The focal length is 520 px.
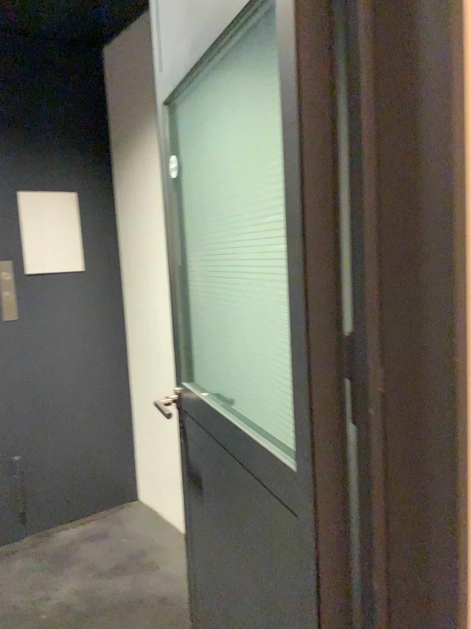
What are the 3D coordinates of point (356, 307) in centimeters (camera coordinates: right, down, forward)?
(17, -1, 77)

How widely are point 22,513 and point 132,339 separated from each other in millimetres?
1082

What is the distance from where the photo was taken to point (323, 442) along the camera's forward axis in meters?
0.83

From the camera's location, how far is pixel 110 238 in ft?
9.73

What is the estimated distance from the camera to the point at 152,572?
2369 mm

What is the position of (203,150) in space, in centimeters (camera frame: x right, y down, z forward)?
(-8, -37, 120)

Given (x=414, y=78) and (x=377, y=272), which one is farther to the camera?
(x=377, y=272)

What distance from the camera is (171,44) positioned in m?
1.30

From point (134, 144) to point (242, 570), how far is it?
2005 mm

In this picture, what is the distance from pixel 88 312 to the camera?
2.94 metres

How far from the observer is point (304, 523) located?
0.88 metres

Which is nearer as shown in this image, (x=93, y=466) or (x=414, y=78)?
(x=414, y=78)

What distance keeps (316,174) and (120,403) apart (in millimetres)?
2501

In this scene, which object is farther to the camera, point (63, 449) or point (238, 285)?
point (63, 449)

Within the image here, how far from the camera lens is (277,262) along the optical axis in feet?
2.94

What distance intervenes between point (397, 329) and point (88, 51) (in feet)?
8.99

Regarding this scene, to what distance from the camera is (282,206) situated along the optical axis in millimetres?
854

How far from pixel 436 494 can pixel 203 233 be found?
0.77m

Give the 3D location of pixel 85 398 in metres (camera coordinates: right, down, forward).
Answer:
(-0.85, 0.48, 2.96)

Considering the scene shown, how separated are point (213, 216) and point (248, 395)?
1.32 feet

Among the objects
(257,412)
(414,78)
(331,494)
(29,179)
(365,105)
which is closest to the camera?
(414,78)

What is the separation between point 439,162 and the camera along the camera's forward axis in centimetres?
64

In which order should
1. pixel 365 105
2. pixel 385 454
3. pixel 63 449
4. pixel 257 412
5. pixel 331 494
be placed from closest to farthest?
pixel 365 105 < pixel 385 454 < pixel 331 494 < pixel 257 412 < pixel 63 449
